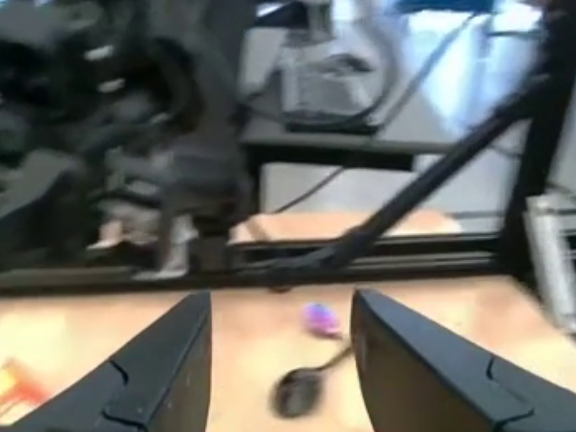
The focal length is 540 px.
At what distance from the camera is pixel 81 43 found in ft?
0.83

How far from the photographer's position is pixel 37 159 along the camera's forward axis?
246 millimetres

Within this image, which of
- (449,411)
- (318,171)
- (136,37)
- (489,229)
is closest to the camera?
(449,411)

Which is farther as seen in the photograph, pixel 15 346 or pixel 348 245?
pixel 348 245

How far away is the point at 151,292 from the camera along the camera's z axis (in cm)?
57.8

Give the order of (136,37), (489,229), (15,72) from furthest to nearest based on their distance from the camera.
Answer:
(489,229), (136,37), (15,72)

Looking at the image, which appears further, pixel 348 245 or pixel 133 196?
pixel 348 245

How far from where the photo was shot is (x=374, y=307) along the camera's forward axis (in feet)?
0.32

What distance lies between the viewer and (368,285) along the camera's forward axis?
0.63 meters

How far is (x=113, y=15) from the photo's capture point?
0.30m

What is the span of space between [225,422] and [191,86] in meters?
0.27

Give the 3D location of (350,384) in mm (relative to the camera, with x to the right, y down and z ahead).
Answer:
(53, 149, 484)

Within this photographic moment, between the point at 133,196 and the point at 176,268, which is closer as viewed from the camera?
the point at 133,196

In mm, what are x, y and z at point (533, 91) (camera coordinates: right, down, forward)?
(246, -126, 571)

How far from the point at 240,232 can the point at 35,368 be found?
31.1cm

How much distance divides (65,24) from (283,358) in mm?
356

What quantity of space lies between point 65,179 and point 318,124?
0.66 m

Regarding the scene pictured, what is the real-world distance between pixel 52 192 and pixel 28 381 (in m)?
0.25

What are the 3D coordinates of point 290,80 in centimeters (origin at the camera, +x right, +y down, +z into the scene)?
(0.2, -26.4, 105.0)

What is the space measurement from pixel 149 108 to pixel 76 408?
306mm

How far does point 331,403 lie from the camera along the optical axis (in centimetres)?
46.4

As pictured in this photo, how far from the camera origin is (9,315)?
20.60 inches

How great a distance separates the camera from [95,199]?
25.6cm
